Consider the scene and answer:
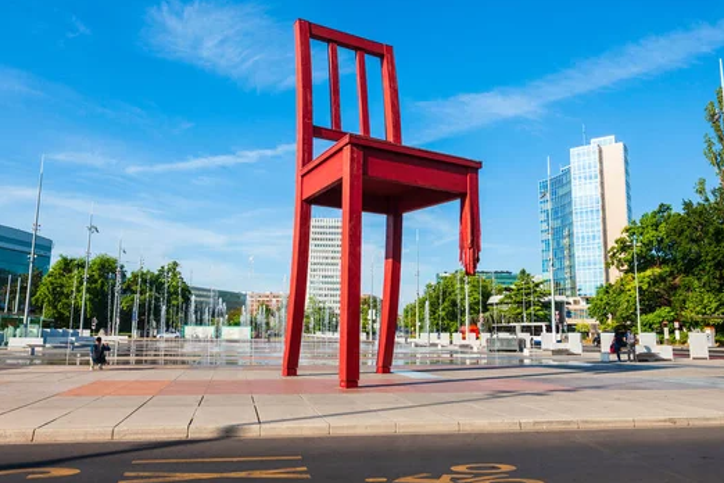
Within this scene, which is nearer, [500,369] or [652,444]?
[652,444]

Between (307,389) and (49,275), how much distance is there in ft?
249

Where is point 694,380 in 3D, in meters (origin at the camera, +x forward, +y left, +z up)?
(16.30, -9.37, -3.93)

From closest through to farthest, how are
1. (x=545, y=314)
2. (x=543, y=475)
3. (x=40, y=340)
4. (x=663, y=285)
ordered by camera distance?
(x=543, y=475) → (x=40, y=340) → (x=663, y=285) → (x=545, y=314)

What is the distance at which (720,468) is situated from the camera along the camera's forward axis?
6.26 meters

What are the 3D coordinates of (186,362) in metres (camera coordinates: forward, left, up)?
(22.97, 6.89, -4.76)

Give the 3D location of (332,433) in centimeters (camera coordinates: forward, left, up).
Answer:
(819, 42, -270)

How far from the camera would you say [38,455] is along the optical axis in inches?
267

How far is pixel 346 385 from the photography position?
12.6m

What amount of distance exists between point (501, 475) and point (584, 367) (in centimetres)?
1787

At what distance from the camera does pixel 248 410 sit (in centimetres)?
964

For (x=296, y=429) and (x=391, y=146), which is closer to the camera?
(x=296, y=429)

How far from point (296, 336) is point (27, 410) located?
21.5ft

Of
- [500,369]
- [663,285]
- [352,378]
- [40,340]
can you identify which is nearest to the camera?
[352,378]

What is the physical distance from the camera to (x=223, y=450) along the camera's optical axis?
709 cm

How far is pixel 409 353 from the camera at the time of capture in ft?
114

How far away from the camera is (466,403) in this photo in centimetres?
1082

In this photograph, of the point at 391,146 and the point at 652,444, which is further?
the point at 391,146

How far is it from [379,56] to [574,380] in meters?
10.3

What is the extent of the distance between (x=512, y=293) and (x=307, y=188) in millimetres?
66767

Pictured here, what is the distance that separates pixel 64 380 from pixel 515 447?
12.5 metres

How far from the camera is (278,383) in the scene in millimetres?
13961

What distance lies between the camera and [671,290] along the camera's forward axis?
53.5m
